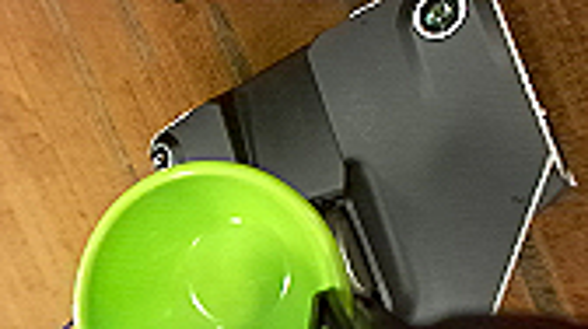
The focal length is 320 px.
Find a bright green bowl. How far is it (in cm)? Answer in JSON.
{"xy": [204, 253], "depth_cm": 16.2}
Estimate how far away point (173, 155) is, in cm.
62.8
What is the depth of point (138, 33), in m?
0.976
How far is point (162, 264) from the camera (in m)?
0.156
